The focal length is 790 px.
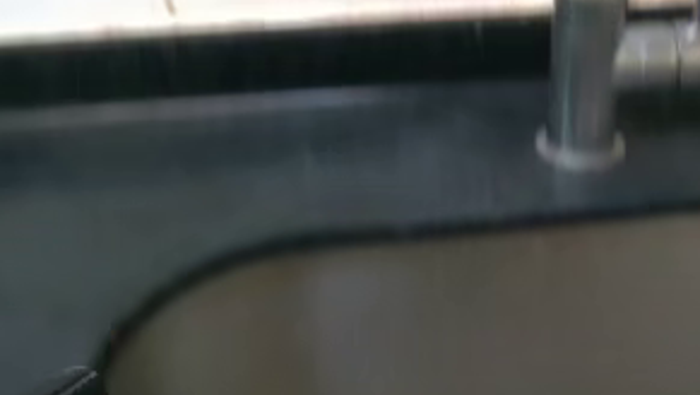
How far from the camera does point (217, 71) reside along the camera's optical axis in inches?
18.73

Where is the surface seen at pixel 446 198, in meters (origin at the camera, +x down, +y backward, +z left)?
(0.000, -0.387, -0.048)

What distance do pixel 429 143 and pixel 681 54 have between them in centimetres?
14.3

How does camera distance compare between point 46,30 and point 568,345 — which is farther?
point 46,30

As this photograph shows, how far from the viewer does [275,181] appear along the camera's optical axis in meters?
0.415

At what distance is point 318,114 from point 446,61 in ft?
0.269

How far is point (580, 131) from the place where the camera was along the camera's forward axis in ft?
1.293

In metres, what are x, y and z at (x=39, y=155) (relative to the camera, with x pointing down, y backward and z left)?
(-0.024, -0.459, 0.163)

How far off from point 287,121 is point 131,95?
0.094 metres

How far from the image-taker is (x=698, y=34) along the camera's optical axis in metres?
0.389

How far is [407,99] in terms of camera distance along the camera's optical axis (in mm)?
473

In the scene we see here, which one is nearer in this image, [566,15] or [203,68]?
[566,15]

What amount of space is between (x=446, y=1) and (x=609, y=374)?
23.3 cm

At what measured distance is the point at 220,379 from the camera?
364mm

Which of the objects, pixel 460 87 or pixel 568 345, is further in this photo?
pixel 460 87

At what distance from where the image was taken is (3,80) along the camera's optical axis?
1.580 ft

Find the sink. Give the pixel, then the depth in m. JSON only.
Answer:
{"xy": [641, 343], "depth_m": 0.389}

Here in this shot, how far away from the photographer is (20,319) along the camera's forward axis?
351mm
